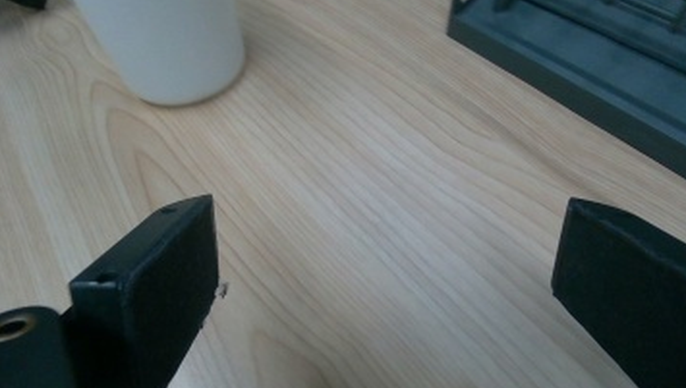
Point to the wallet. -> Not in the image.
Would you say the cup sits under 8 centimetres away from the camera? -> No.
